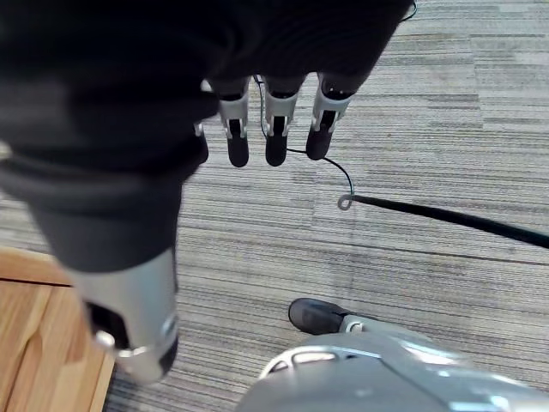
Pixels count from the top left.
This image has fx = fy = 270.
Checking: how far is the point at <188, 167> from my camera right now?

7.6cm.

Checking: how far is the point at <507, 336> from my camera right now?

53.8cm.

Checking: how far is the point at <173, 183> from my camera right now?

7.3cm.

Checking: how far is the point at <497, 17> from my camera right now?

85.0cm.

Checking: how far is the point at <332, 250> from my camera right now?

64.0cm.

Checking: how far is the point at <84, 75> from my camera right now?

5.1cm.

